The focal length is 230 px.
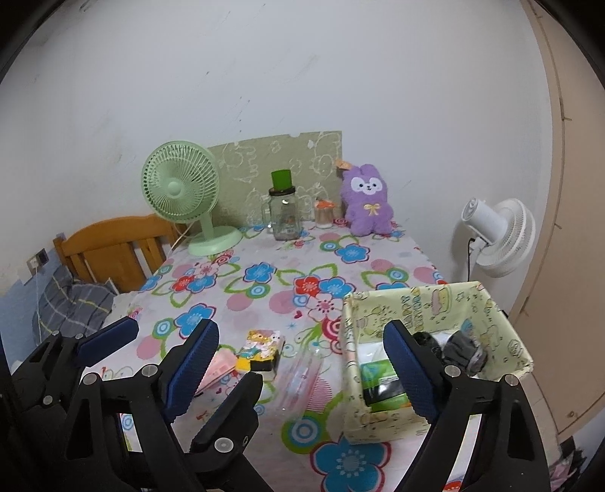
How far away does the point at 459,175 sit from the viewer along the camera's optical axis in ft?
2.137

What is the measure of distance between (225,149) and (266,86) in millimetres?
233

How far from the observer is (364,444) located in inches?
7.33

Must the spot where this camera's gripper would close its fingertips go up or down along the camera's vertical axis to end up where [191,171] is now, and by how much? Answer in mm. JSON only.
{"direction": "up", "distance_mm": 237}

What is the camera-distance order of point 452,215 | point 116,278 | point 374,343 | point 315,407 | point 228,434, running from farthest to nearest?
1. point 116,278
2. point 452,215
3. point 374,343
4. point 315,407
5. point 228,434

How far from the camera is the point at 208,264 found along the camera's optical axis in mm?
566

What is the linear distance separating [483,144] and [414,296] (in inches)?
30.57

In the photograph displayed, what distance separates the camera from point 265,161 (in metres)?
0.662

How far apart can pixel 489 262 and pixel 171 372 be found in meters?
0.834

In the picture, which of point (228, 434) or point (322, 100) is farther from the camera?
point (322, 100)

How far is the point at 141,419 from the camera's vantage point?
0.153ft

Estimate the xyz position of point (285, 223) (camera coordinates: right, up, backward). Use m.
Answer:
(-0.040, 0.095, -0.610)

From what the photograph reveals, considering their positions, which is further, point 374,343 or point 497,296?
point 497,296

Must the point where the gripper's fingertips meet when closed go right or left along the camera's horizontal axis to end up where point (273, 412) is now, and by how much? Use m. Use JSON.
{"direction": "left", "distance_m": 0.034}

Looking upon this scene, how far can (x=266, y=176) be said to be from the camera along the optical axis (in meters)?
0.687

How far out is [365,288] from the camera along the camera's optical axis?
42.2 centimetres

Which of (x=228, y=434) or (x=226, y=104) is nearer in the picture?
(x=228, y=434)

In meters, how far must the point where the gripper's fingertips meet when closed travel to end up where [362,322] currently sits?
0.174

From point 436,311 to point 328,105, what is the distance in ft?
2.007

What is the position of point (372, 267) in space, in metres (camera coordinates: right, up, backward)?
(0.154, -0.016, -0.483)

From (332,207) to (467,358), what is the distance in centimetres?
51.7

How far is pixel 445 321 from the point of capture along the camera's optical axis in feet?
0.889

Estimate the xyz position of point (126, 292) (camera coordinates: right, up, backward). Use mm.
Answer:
(-830, -156, -880)

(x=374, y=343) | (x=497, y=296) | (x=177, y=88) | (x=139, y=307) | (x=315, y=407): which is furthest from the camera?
(x=497, y=296)

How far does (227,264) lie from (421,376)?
534 mm

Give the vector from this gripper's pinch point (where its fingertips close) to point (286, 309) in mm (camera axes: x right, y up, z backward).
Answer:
(-25, -49, -270)

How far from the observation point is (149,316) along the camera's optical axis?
1.314 ft
